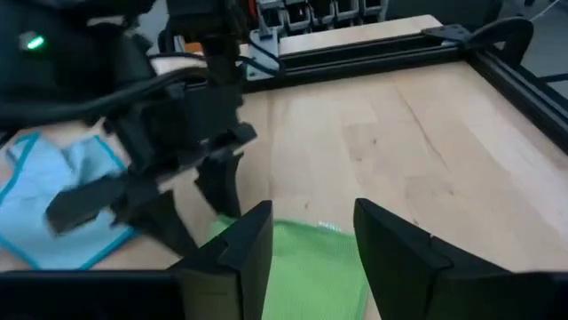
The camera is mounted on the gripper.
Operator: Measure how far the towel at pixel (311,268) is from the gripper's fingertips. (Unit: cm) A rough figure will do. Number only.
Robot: 15
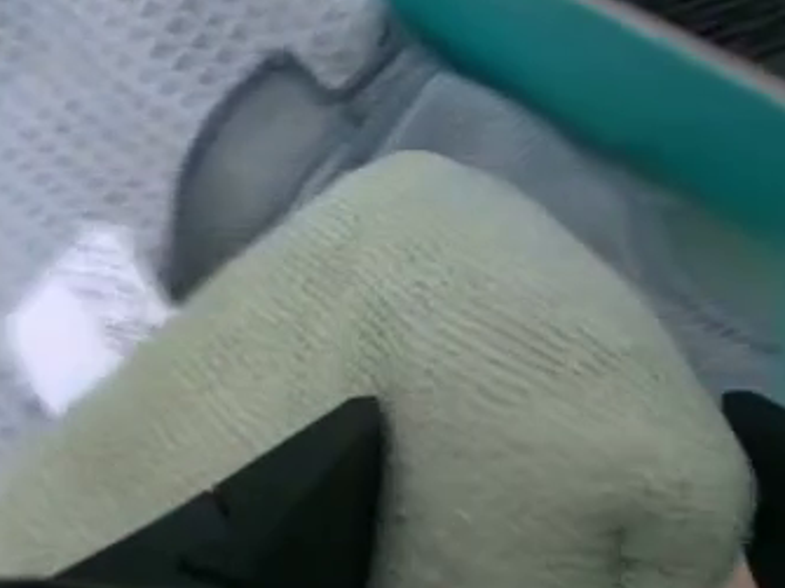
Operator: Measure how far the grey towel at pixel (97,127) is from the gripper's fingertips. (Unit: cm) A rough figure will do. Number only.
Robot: 15
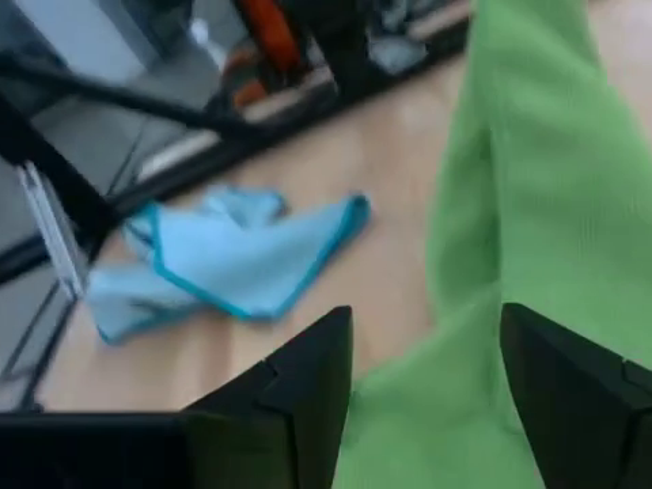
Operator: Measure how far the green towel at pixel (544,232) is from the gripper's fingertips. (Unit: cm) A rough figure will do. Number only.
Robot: 13
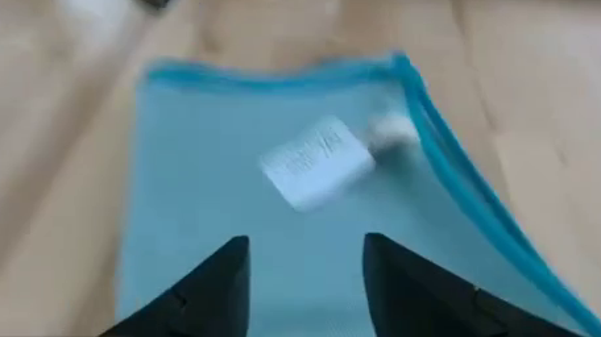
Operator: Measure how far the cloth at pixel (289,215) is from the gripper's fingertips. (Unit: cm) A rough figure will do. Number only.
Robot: 10
